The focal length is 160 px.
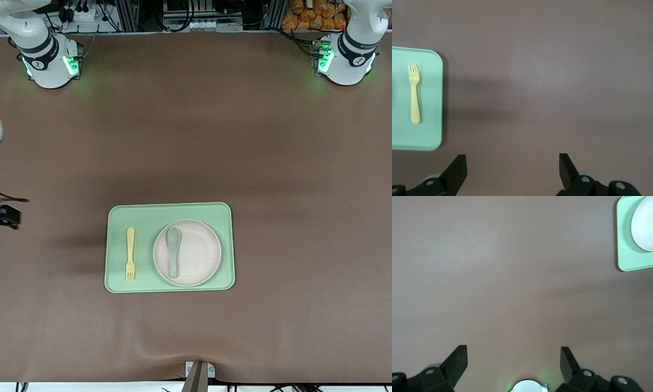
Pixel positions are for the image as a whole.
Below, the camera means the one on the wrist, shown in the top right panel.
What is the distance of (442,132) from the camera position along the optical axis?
0.428 meters

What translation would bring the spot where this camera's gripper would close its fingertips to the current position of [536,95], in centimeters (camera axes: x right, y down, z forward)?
(4.6, -6.9, 26.8)

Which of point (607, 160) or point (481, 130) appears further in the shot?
point (607, 160)

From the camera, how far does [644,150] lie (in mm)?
475

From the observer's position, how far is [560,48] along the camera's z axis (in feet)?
1.376

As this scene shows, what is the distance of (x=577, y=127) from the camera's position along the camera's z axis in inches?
17.80

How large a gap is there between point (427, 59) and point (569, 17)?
384 mm

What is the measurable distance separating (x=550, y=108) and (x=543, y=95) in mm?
44

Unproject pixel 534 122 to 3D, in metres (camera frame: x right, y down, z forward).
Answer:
(0.032, 0.067, 0.442)

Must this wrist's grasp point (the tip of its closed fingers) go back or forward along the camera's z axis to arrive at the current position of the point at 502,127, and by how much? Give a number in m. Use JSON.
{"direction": "forward", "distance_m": 0.274}

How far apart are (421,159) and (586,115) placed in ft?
1.574

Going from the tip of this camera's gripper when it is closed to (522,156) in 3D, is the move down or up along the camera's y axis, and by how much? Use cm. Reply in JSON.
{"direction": "down", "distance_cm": 10.5}

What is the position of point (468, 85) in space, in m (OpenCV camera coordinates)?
(-0.147, -0.036, 0.417)

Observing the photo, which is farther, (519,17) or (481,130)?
(481,130)

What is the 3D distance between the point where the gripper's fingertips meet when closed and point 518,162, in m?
0.316

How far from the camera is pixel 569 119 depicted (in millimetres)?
447

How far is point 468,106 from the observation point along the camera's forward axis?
0.424m

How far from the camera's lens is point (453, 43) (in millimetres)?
400

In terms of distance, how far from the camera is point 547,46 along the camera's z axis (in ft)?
1.367

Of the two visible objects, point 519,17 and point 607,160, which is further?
point 607,160

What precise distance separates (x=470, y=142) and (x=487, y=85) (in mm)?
167

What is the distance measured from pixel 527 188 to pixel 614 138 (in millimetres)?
297

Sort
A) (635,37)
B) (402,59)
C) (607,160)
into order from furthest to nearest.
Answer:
(607,160), (635,37), (402,59)

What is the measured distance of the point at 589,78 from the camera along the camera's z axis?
435mm

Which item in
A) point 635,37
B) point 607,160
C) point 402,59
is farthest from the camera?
point 607,160

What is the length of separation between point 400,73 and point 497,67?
0.808 feet

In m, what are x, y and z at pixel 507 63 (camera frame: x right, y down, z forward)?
(-0.042, -0.094, 0.416)
